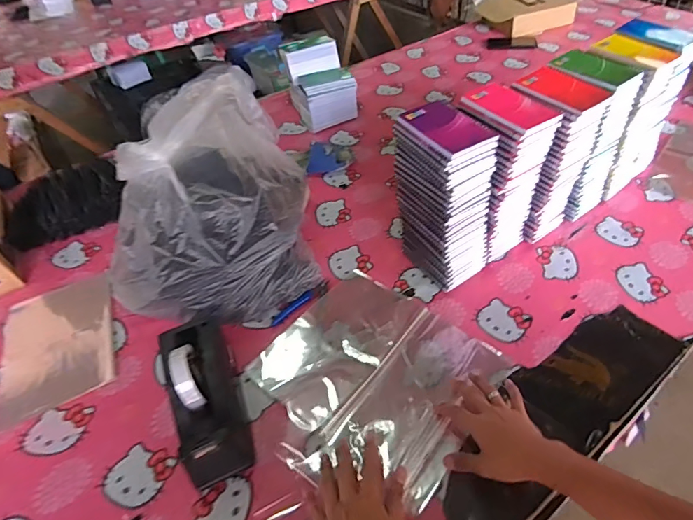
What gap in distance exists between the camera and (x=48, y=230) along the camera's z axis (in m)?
1.03

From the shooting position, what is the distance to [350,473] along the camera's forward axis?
55.6cm

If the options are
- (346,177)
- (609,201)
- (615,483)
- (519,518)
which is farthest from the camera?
(346,177)

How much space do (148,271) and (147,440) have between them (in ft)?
0.79

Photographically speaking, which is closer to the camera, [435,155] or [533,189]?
[435,155]

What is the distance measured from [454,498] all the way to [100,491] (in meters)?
0.46

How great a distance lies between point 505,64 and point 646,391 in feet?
3.73

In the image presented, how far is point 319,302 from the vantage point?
0.80 m

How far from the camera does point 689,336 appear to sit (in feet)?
2.06

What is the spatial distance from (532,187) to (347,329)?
393 mm

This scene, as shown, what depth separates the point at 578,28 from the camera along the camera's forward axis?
57.84 inches

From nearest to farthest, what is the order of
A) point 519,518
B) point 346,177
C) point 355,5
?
point 519,518, point 346,177, point 355,5

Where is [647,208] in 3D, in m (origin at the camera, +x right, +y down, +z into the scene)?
(0.627, -0.107, 0.822)

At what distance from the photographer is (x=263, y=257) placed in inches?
30.09

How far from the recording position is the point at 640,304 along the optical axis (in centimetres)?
68.6

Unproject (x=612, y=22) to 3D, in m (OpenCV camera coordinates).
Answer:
(0.994, -0.891, 1.459)

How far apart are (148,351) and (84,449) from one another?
0.16m

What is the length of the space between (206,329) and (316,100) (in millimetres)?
722

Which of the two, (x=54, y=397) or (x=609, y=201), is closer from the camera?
(x=54, y=397)

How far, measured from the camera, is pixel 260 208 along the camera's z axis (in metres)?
0.76

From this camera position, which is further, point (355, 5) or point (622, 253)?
point (355, 5)

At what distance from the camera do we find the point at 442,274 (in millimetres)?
744

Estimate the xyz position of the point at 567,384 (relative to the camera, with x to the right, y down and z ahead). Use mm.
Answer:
(328, 182, 612)
